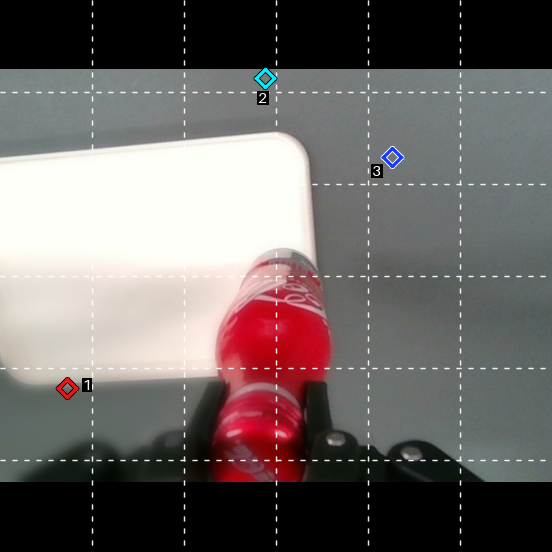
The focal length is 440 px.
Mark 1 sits 54.8 centimeters from the camera.
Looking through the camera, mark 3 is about 44.8 centimeters away.
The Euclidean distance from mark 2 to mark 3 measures 15.4 centimeters.
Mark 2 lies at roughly 43.5 centimeters from the camera.
